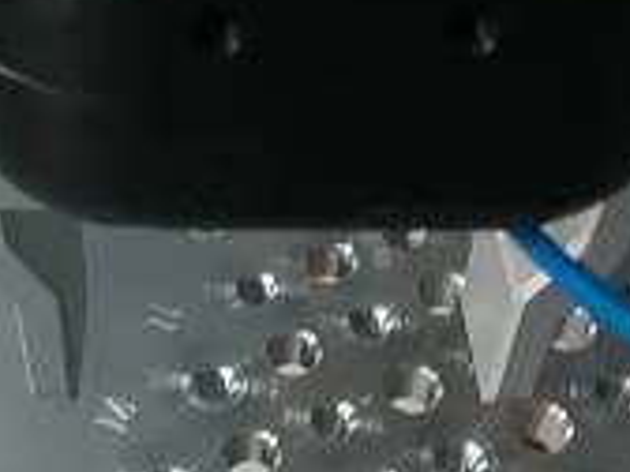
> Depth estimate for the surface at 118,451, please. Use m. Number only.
0.173
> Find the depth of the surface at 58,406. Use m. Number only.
0.177
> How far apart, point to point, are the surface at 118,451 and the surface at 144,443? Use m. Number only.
0.004
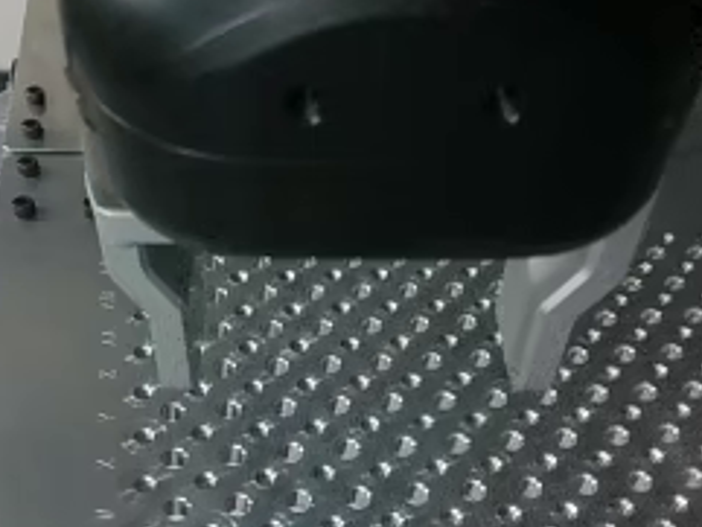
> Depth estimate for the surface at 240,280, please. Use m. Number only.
0.366
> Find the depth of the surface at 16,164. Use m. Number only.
0.402
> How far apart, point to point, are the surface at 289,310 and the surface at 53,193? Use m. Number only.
0.124
